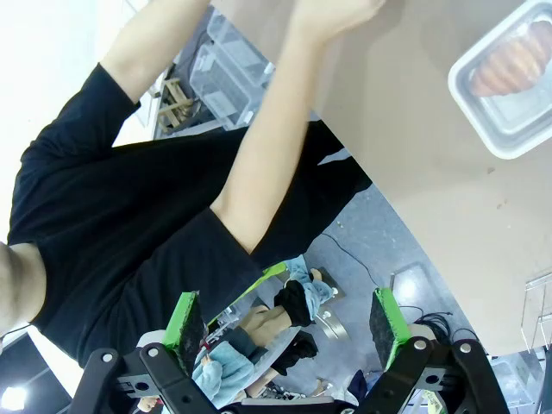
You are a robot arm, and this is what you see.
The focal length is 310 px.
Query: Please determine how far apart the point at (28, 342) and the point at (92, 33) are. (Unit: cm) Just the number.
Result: 413.1
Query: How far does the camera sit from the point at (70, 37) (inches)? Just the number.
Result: 56.5
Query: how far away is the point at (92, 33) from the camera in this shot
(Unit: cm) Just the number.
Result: 154.2
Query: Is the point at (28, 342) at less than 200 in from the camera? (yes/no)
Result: yes
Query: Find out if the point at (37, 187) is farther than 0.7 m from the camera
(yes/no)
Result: no
